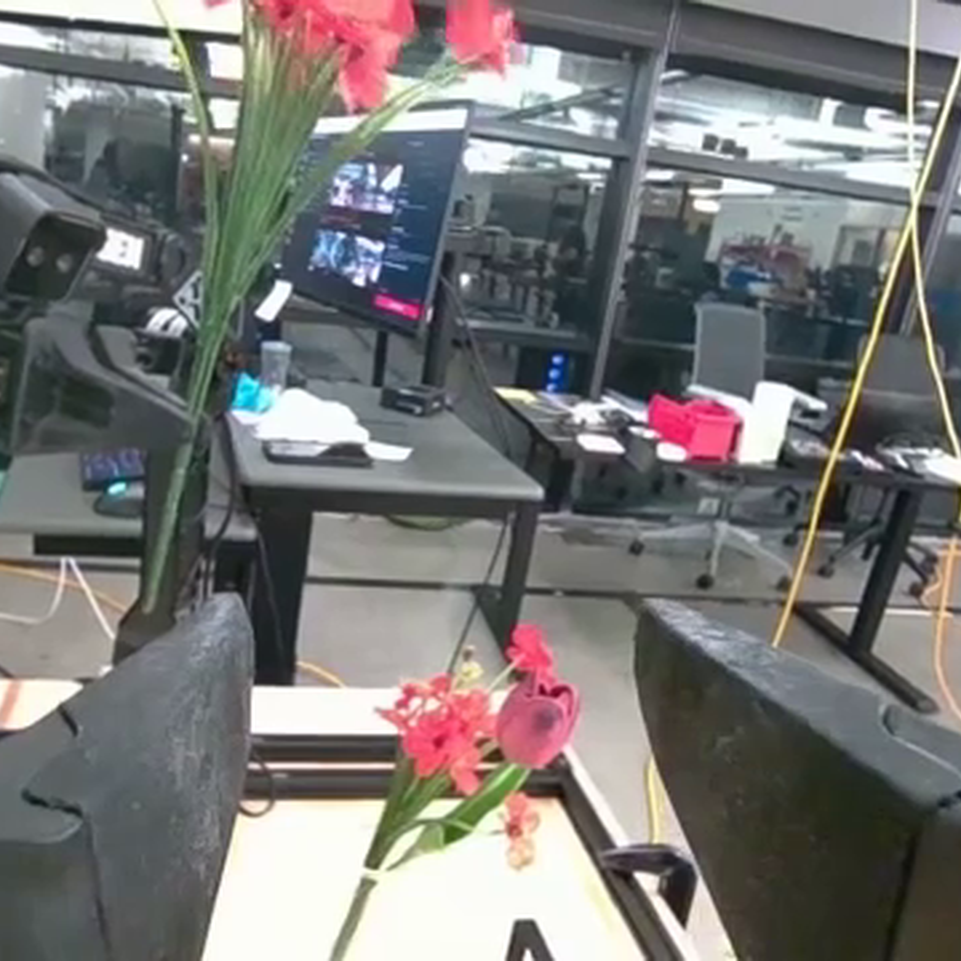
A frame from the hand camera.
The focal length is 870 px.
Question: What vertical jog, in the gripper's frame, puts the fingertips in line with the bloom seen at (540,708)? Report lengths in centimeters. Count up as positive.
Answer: -19.4

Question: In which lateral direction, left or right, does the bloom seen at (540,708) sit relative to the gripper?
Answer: right

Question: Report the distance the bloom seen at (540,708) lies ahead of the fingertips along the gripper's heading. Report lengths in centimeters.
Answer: 25.8

